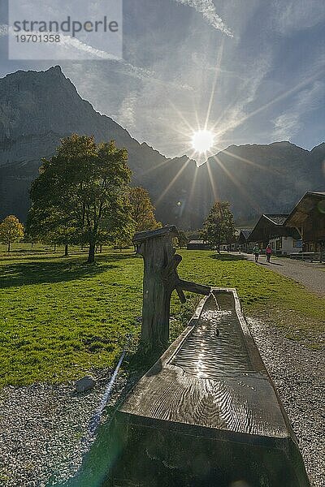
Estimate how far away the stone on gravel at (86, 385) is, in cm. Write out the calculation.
Opposite edges: (75, 390), (94, 379)
Real span ~ 34.6 cm
Span in pixels = sqrt((94 - 75)**2 + (390 - 379)**2) = 22 px
Focal length ~ 310 px
Depth = focal length * real span / span in pixels = 310 * 34.6 / 22 = 487.5 cm
